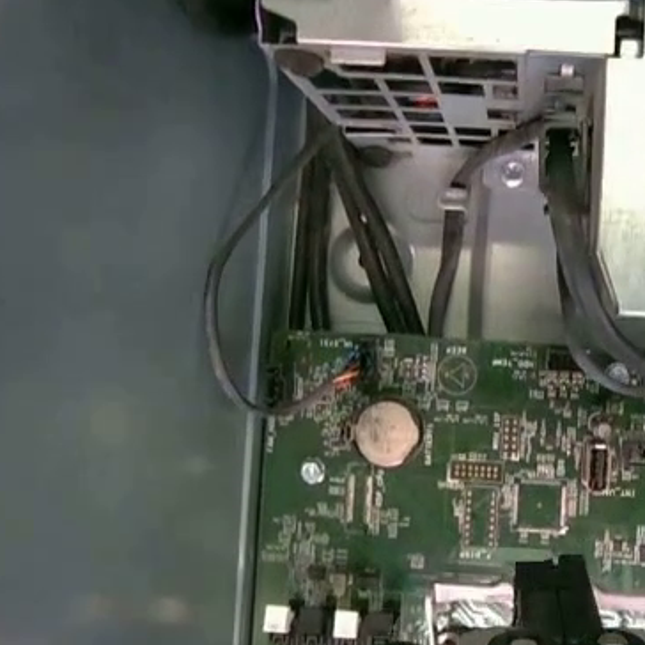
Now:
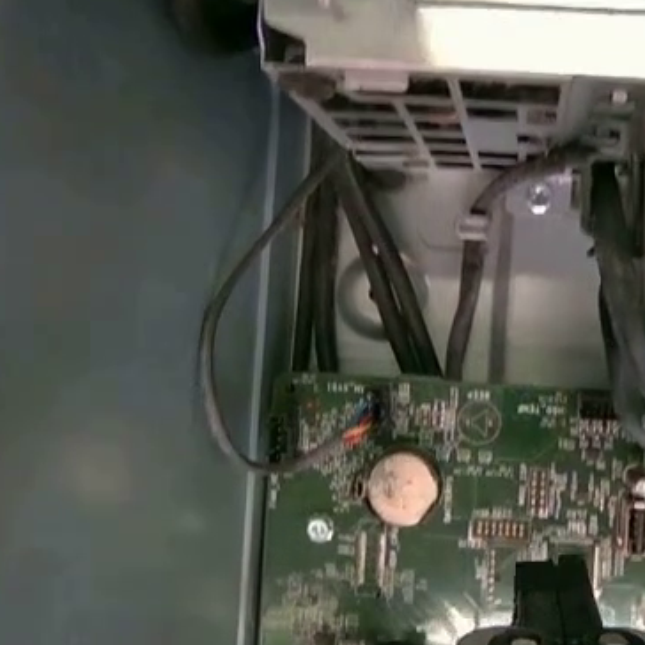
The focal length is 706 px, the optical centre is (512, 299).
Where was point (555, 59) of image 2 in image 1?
[511, 37]
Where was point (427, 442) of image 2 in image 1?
[410, 392]
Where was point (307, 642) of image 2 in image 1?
[301, 574]
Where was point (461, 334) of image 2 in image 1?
[442, 295]
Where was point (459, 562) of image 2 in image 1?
[439, 501]
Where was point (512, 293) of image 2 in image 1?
[489, 260]
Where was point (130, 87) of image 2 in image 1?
[146, 62]
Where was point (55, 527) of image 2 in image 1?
[83, 431]
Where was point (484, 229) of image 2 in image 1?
[463, 201]
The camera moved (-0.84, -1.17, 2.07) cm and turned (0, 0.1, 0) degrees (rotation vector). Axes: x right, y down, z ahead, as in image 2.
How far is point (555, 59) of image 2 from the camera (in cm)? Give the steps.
Same point in image 1: (511, 37)
Lens distortion: small
Corrected for the turn = (511, 37) rotated by (0, -0.1, 0) degrees = (510, 37)
Shift in x = 510 - 555 = -45 px
Pixels from centre = 510 - 512 = -2 px
Depth = (focal length * move right - pixels from centre * move ahead) / shift = (706 * (-0.84) - (-2) * 2.07) / (-45) = (-593.04 - (-4.14)) / (-45) = -588.9 / (-45) = 13.1 cm
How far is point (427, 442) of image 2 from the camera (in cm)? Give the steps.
Same point in image 1: (410, 392)
Lens distortion: small
Corrected for the turn = (410, 392) rotated by (0, -0.1, 0) degrees = (409, 392)
Shift in y = 392 - 442 = -50 px
Pixels from centre = 392 - 299 = 93 px
Depth = (focal length * move down - pixels from centre * move ahead) / shift = (706 * (-1.17) - 93 * 2.07) / (-50) = (-826.02 - 192.51) / (-50) = -1018.53 / (-50) = 20.4 cm
